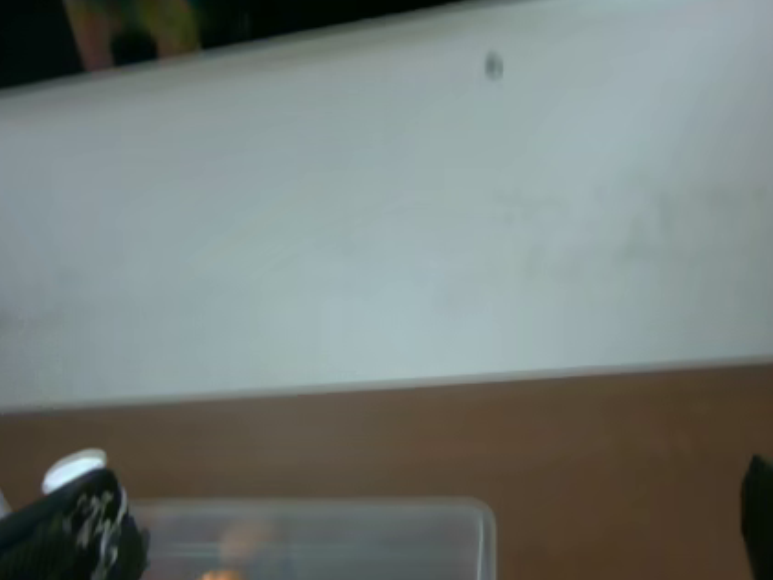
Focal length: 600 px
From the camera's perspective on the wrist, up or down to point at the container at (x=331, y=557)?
down

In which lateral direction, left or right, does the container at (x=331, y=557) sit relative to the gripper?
left

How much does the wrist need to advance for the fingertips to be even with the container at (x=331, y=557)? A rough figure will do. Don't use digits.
twenty centimetres

